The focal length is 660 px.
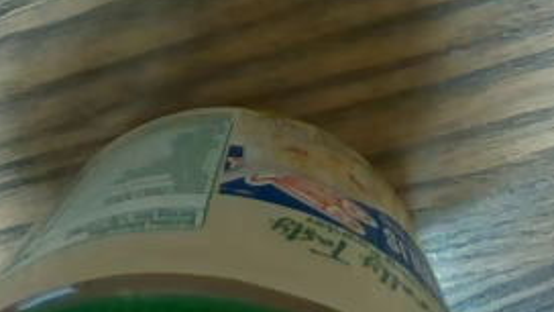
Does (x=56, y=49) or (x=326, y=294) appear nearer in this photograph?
(x=326, y=294)

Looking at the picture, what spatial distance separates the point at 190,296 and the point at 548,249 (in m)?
0.082

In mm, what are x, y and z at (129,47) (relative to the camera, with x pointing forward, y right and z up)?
(110, -25, 18)

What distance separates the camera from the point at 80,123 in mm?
115

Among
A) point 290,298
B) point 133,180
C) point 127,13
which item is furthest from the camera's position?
point 127,13

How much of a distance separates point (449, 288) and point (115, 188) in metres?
0.068

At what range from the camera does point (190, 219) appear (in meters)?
0.075

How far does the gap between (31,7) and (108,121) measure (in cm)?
2.3

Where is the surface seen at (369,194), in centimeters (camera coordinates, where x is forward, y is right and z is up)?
(10.1, 1.4, -0.6)

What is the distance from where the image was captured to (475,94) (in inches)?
4.44

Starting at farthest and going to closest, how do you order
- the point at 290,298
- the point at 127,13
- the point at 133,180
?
the point at 127,13 > the point at 133,180 > the point at 290,298

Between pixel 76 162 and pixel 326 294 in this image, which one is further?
pixel 76 162

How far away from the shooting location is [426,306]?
0.267 feet

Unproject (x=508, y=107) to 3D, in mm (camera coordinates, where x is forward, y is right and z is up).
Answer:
(113, 39, 8)

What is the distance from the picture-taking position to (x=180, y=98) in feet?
0.371

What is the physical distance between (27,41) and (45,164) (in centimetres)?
2.2

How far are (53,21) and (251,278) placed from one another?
0.213 ft

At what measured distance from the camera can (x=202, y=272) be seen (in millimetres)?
66

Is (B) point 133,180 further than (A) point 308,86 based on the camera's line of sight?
No

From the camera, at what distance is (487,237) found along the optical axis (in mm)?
121

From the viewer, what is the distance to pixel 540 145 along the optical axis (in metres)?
0.116

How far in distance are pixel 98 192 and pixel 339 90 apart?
4.5 cm

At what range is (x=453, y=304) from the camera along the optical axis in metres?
0.126
